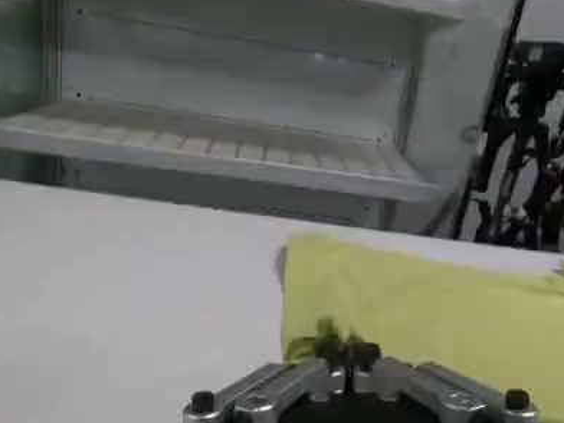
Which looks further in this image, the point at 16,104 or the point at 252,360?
the point at 16,104

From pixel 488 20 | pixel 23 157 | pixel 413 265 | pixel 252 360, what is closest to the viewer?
pixel 252 360

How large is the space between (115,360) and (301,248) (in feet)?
0.628

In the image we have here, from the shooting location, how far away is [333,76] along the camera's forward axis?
124.2 centimetres

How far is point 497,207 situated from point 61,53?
1116 millimetres

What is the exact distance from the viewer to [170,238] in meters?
0.427

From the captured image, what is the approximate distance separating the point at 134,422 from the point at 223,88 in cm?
110.3

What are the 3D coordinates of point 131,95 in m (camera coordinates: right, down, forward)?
(-0.379, -0.293, 1.249)

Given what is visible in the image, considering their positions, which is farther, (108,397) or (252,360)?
(252,360)

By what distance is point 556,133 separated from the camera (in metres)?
0.992

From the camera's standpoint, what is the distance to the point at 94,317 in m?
0.304

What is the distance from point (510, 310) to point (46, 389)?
33.2 centimetres

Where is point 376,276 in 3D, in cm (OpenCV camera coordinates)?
(8.0, 5.5, 39.3)

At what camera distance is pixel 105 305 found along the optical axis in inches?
12.51

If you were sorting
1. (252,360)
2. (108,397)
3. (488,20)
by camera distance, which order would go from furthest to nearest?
(488,20)
(252,360)
(108,397)

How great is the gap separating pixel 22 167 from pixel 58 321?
1.024 metres

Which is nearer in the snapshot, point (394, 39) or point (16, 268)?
point (16, 268)

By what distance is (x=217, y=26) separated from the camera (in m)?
1.199

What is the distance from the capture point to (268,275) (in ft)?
1.264

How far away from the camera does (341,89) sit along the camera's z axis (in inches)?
49.36

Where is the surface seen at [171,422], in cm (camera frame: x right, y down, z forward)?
(-5.3, 10.3, 23.1)

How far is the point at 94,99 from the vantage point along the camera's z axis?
1.246 m

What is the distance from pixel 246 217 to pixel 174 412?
0.274 meters
